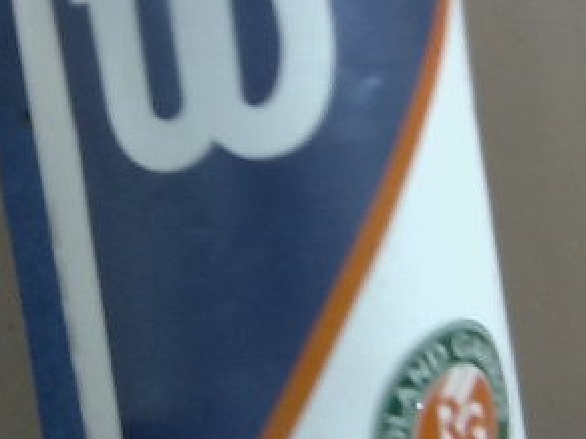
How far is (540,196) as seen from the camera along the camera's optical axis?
0.205 metres

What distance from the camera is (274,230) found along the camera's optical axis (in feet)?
0.395

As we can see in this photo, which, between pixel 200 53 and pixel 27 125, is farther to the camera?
pixel 27 125

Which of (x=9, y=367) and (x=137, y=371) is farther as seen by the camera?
(x=9, y=367)

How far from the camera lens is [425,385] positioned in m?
0.130

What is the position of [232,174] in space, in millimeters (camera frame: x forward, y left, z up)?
(119, 8, 6)

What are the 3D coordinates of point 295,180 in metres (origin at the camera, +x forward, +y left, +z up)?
(0.120, 0.000, 0.005)

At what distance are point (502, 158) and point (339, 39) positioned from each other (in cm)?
9.3

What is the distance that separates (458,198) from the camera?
0.452 ft

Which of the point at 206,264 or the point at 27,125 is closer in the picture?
the point at 206,264

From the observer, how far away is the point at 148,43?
11.8 centimetres

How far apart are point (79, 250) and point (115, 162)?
15 millimetres

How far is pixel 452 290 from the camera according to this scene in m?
0.133

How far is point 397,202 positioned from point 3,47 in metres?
0.101

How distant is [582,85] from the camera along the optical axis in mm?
204

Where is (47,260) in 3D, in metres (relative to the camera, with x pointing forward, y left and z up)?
(0.195, 0.050, -0.008)

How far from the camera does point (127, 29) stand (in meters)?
0.118

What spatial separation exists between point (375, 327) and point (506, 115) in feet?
0.302

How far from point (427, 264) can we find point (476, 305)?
13 mm

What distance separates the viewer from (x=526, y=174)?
20.4cm

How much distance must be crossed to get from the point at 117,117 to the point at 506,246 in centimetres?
11.1
